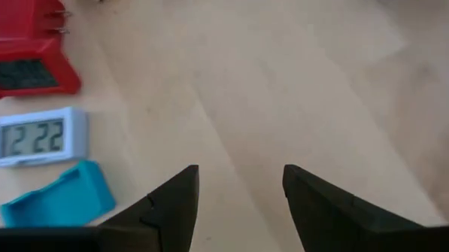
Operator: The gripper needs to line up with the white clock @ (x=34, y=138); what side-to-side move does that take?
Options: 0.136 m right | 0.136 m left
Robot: 0.136 m left
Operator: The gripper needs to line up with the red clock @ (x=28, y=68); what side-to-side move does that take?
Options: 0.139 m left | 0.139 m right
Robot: 0.139 m left
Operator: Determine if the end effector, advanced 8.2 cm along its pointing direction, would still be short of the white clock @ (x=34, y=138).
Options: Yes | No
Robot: No
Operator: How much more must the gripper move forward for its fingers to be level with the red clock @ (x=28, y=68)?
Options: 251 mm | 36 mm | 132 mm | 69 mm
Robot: 69 mm
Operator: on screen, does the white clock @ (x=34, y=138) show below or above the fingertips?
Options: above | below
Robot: above
